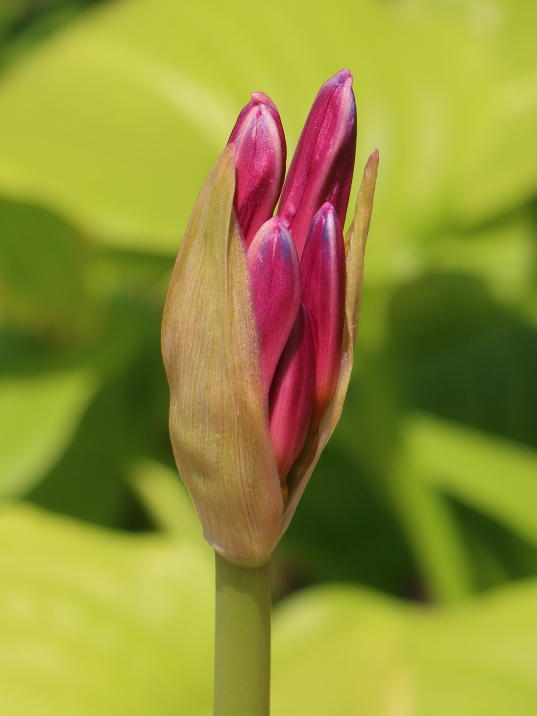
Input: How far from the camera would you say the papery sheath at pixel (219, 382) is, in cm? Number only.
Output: 17.8
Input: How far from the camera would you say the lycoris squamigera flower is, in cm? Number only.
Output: 17.5
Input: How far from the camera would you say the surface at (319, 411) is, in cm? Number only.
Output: 18.6
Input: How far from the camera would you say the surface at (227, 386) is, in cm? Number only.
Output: 17.8
